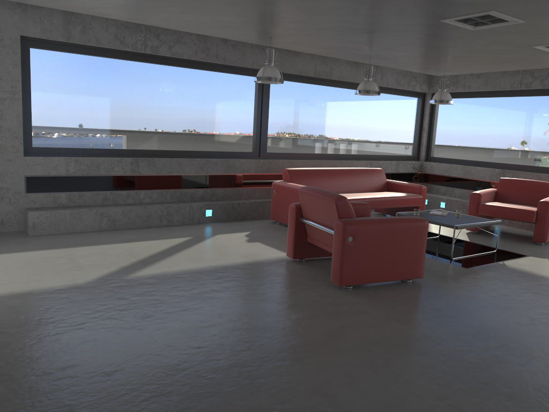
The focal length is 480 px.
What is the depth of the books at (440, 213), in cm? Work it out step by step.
Opposite edges: (430, 211), (448, 213)
Physical size ≈ 26.1 cm
Apparent size = √((448 − 430)² + (213 − 211)²) = 18 px
Distance from the camera = focal length × physical size / apparent size = 480 × 26.1 / 18 = 696.0 cm
